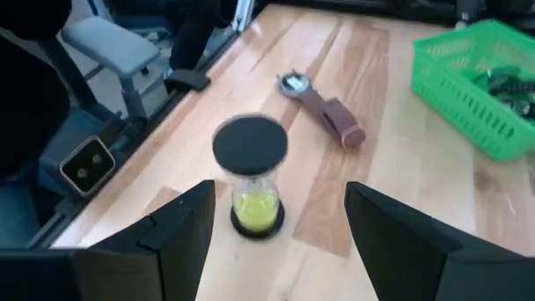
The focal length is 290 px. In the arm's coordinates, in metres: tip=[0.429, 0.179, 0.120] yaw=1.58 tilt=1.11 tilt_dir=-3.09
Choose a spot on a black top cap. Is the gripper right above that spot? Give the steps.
Black top cap: pixel (250, 138)
Spot straight below the gripper: (280, 295)
Offset right in the picture: about -0.015 m
Offset up in the picture: about 0.061 m
Picture right, in the arm's axes = (cos(yaw), sin(yaw)) = (cos(1.58), sin(1.58)) = (-0.009, 1.000)
Picture up, in the arm's axes = (-sin(yaw), cos(yaw)) = (-1.000, -0.009)
Move = offset right * picture right + offset up * picture up = -0.015 * (-0.009, 1.000) + 0.061 * (-1.000, -0.009) = (-0.061, -0.016) m
New position = tip + move = (0.429, 0.179) + (-0.061, -0.016) = (0.368, 0.163) m
Length of the move = sqrt((-0.061)^2 + (-0.016)^2) = 0.063 m
Lined up (within 0.02 m)? 0.063 >= 0.02, so no
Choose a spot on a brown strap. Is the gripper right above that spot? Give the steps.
Brown strap: pixel (328, 111)
Spot straight below the gripper: (280, 295)
Offset right in the picture: about 0.059 m
Offset up in the picture: about 0.164 m
Picture right, in the arm's axes = (cos(yaw), sin(yaw)) = (cos(1.58), sin(1.58)) = (-0.009, 1.000)
Picture up, in the arm's axes = (-sin(yaw), cos(yaw)) = (-1.000, -0.009)
Move = offset right * picture right + offset up * picture up = 0.059 * (-0.009, 1.000) + 0.164 * (-1.000, -0.009) = (-0.165, 0.058) m
New position = tip + move = (0.429, 0.179) + (-0.165, 0.058) = (0.264, 0.237) m
Length of the move = sqrt((-0.165)^2 + 0.058^2) = 0.175 m
Lined up (within 0.02 m)? 0.175 >= 0.02, so no
